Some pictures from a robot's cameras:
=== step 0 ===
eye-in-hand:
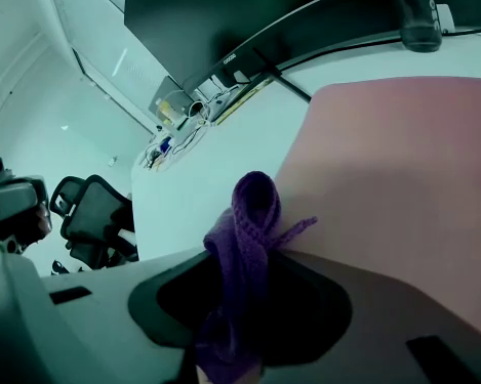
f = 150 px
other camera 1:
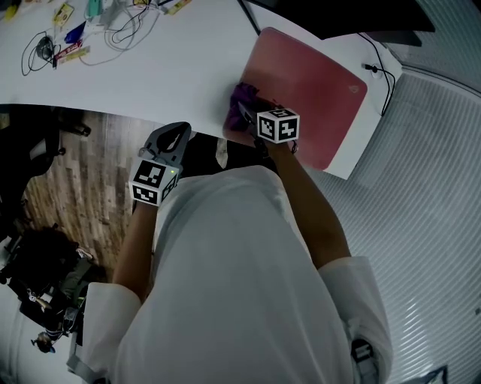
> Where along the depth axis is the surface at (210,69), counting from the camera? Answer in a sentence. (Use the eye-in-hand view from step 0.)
Looking through the camera, the surface at (210,69) is about 312 mm away.
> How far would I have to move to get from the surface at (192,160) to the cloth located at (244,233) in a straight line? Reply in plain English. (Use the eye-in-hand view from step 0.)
Straight-line distance, the surface at (192,160) to the cloth located at (244,233): 329 mm.
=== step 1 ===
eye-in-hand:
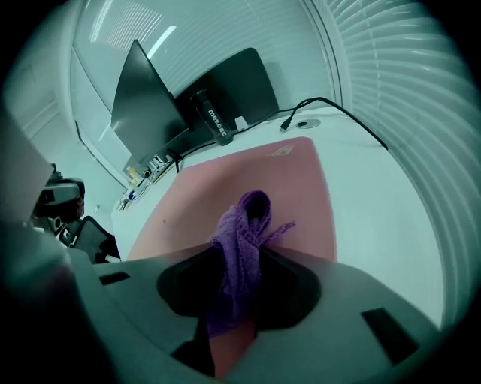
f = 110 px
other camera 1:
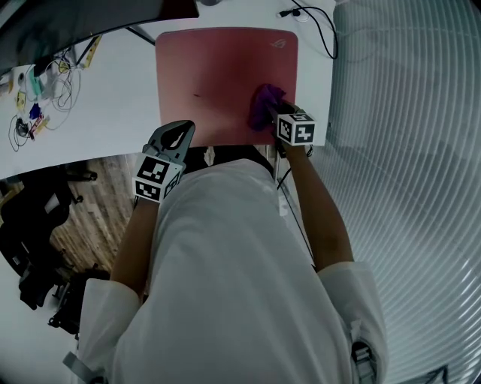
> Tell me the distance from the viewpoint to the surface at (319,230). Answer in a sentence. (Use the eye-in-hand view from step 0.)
The surface at (319,230) has a depth from the camera of 111 mm.
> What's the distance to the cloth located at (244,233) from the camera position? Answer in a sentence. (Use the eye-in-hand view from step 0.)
The z-distance from the camera to the cloth located at (244,233) is 84 mm.
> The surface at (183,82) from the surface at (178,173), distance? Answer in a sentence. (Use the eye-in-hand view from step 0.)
Measured point to point, the surface at (183,82) and the surface at (178,173) are 327 mm apart.
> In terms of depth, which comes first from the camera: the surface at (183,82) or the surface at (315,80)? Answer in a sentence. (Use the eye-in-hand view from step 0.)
The nearer to the camera, of the surface at (183,82) and the surface at (315,80), is the surface at (315,80).
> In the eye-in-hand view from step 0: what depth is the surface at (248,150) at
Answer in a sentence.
The z-distance from the camera to the surface at (248,150) is 235 mm.
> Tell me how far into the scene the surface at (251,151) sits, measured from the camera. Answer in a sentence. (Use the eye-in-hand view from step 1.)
The depth at the surface at (251,151) is 282 mm.
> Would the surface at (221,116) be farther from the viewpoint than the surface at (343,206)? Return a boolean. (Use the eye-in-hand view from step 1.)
True
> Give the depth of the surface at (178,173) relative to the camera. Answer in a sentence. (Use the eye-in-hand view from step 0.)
The camera's distance to the surface at (178,173) comes out to 386 mm.
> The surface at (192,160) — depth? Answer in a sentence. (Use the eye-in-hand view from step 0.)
The surface at (192,160) is at a depth of 373 mm.
